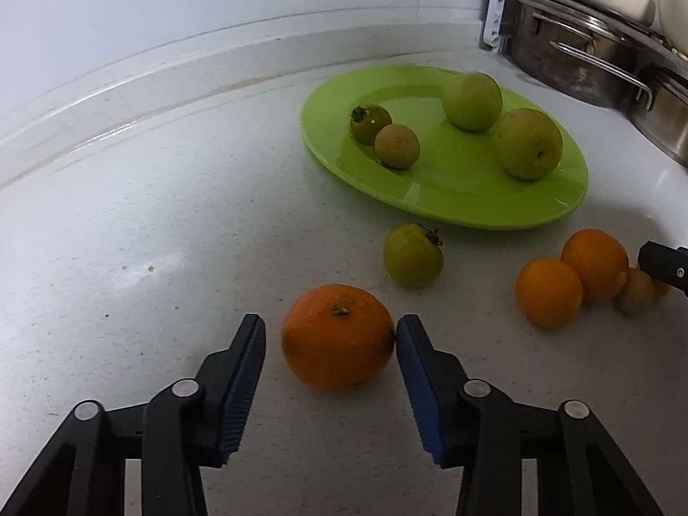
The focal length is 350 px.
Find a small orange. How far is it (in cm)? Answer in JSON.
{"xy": [335, 331], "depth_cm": 11.0}
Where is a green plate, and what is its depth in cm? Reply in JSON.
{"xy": [455, 183], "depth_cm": 20.6}
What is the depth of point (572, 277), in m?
0.132
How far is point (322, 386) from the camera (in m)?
0.114
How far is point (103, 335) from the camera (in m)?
0.140
